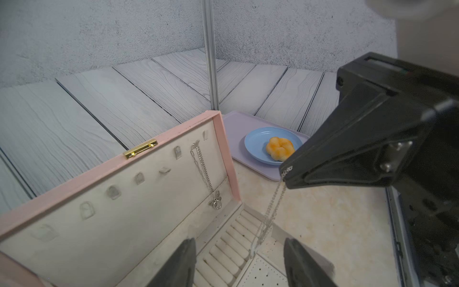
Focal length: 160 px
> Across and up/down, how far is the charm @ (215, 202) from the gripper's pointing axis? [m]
Left 0.032 metres; down 0.108 metres.
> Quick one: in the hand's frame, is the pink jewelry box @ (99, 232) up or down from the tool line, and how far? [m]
Down 0.047 metres.
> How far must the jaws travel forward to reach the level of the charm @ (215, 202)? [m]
0.145 metres.
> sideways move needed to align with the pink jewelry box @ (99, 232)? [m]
Left 0.131 metres.
